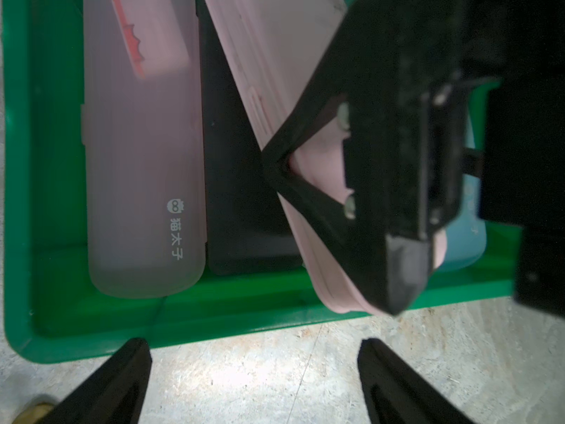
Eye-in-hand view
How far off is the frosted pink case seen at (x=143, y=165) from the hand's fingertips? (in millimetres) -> 127
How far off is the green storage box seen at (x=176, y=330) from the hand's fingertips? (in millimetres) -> 49
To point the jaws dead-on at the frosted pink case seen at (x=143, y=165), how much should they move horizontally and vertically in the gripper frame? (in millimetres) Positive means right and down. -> (-75, -43)
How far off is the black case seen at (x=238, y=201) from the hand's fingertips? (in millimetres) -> 91
